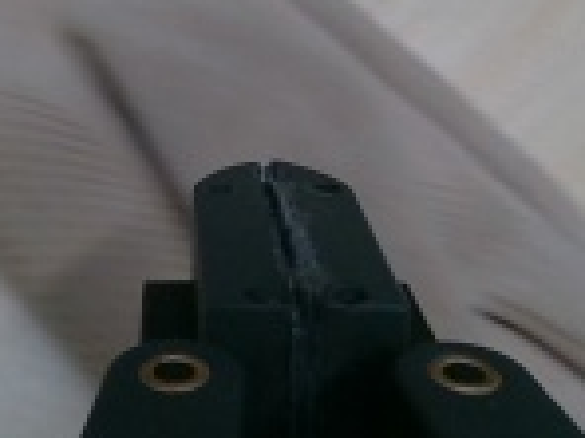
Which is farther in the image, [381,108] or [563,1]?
[563,1]

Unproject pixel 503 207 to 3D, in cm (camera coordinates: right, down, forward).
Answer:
(3.6, -0.2, 15.6)

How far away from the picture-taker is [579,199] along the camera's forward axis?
0.164m

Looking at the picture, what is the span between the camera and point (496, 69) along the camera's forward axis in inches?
6.92

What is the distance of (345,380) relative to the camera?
0.267 feet

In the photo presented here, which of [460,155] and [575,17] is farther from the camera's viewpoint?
[575,17]

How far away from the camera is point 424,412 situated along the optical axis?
0.229ft

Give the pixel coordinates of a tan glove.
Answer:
(183, 80)

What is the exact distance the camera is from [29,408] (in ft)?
0.428

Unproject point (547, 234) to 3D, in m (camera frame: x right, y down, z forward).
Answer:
(0.043, 0.003, 0.153)

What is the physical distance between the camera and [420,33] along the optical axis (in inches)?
6.98

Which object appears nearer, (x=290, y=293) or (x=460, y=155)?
(x=290, y=293)

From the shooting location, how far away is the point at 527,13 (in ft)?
0.605

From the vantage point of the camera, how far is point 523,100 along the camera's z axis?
0.568 feet

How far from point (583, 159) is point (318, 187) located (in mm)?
82

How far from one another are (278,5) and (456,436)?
122 millimetres
